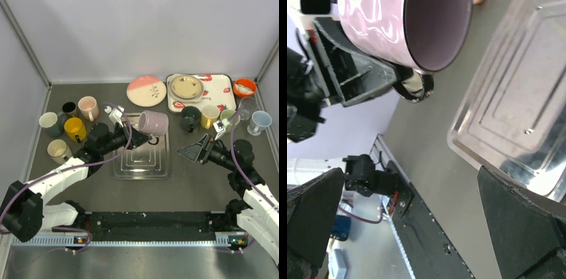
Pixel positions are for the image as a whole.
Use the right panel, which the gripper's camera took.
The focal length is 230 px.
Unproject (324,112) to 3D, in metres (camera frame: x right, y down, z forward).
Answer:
(-0.351, -0.093, 0.766)

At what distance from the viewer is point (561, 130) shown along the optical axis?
11.55 inches

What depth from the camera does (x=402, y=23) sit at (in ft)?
0.499

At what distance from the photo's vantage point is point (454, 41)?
0.211 m

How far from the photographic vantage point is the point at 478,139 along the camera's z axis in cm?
41.4

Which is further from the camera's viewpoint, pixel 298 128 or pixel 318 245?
pixel 298 128

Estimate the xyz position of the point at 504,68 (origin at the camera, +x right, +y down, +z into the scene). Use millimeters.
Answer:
(138, -126, 408)

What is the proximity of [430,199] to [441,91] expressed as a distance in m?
0.268

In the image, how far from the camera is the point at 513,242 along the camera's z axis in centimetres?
9.9

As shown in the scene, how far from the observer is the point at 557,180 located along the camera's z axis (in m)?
0.279

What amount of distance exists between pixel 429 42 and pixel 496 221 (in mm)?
166

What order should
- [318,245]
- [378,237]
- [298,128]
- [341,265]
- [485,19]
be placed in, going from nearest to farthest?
[318,245], [298,128], [485,19], [378,237], [341,265]

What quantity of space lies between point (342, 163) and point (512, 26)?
1.506ft

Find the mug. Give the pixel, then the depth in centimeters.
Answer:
[400,30], 15.7 centimeters

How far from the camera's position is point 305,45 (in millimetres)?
257

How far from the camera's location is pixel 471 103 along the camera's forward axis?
45.9 centimetres

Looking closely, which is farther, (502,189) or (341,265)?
(341,265)

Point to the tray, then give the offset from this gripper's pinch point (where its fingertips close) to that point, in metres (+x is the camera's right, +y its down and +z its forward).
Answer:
(533, 116), offset (0.164, -0.055, 0.186)

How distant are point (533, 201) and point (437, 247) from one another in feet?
1.225
